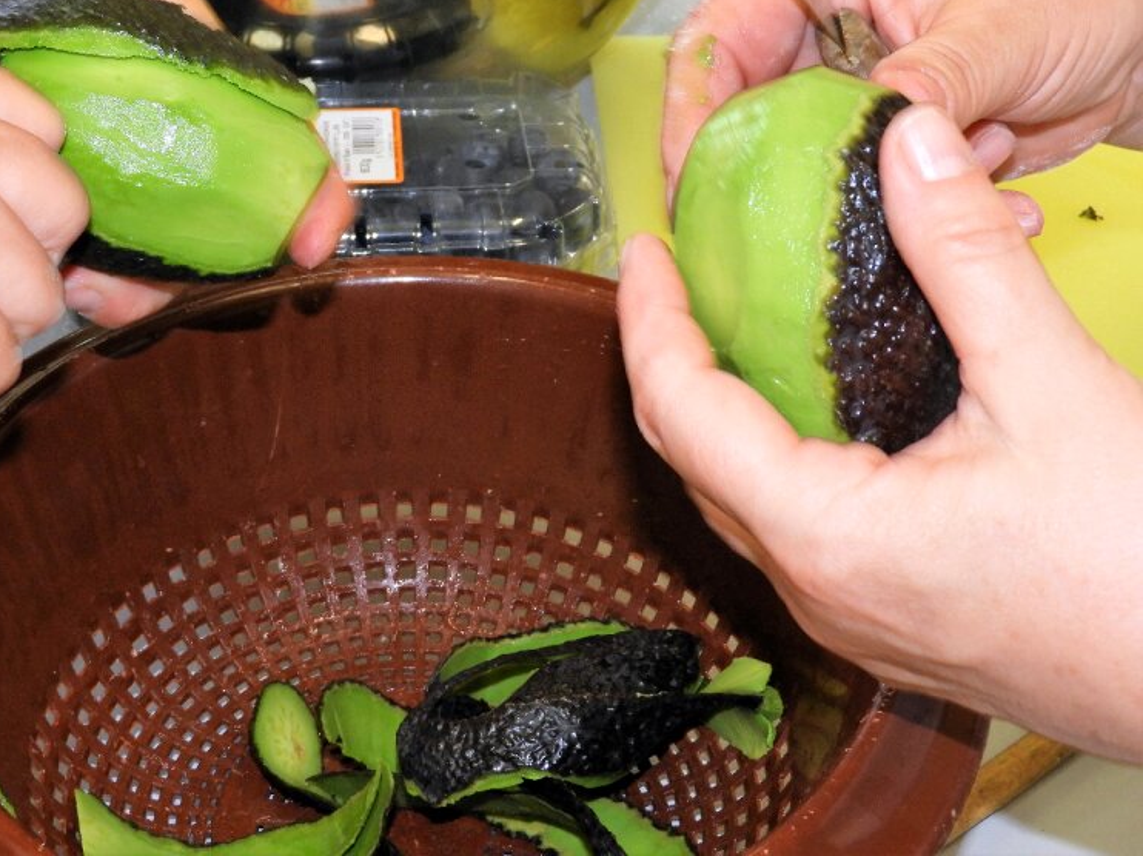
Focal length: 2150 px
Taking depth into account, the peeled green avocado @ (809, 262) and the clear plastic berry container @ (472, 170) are 28.5 cm apart.
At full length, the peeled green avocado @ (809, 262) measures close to 9.5 cm.
